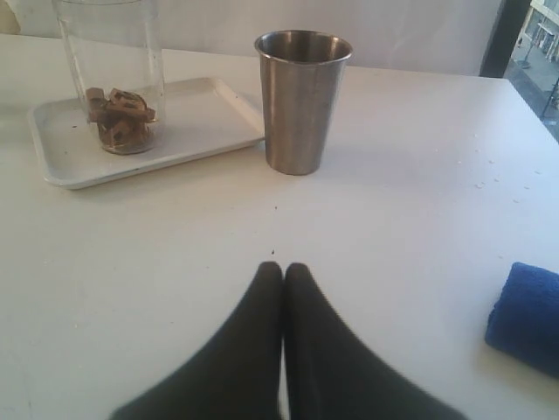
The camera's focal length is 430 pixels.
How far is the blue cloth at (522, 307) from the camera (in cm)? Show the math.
True size ≈ 6.1 cm
Edges: (522, 263), (522, 360)
Apparent size = 360 − 263 = 97 px
Distance from the camera = focal length × true size ÷ apparent size = 430 × 6.1 ÷ 97 = 27.0 cm
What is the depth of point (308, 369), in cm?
6.8
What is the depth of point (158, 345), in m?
0.288
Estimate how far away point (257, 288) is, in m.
0.098
